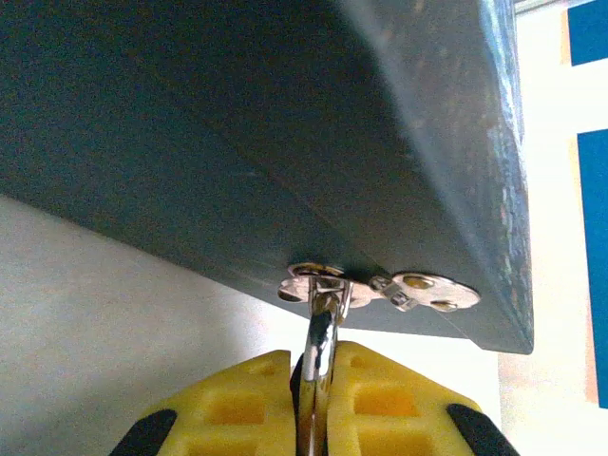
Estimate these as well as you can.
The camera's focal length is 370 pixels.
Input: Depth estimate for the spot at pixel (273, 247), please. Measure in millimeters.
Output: 68 millimeters
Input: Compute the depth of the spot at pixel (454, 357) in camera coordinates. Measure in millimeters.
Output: 342 millimeters
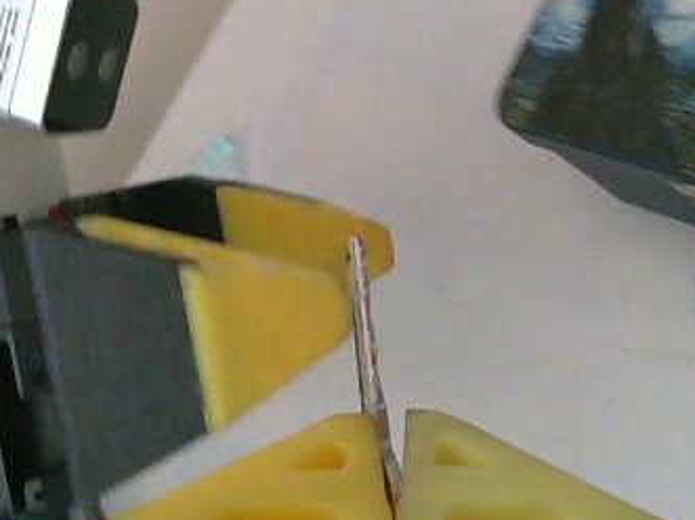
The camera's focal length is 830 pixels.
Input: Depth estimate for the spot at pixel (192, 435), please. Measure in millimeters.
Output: 174 millimeters
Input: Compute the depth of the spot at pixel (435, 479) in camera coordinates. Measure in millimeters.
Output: 78 millimeters
